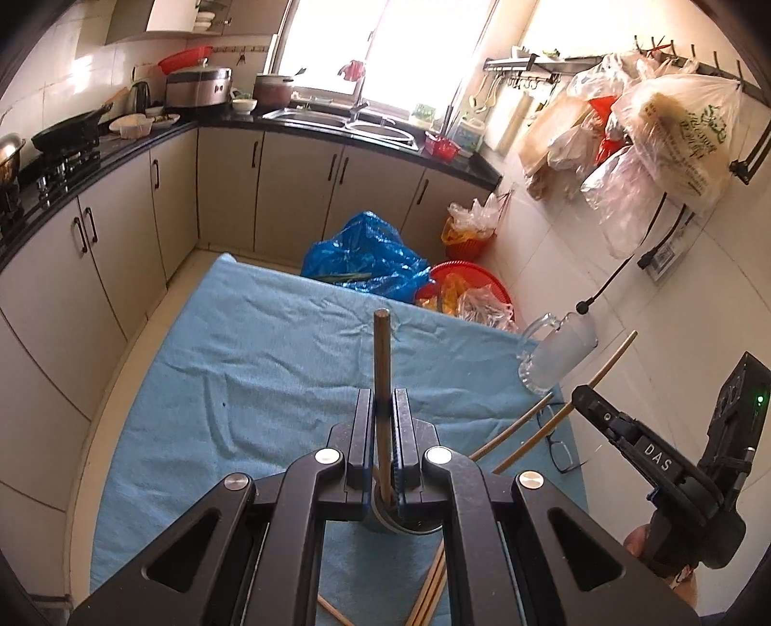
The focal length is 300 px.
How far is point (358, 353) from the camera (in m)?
0.440
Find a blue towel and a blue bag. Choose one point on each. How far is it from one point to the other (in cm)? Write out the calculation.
Blue towel: at (263, 361), depth ~ 37.7 cm
Blue bag: at (367, 257), depth ~ 82.5 cm
Offset across the image ~ 26.4 cm
Depth offset = 82.5 - 37.7 = 44.8 cm
Distance = sqrt(offset across the image**2 + depth offset**2) = sqrt(26.4**2 + 44.8**2) = 52.0 cm
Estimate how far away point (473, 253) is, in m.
1.211
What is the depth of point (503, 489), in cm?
6.8
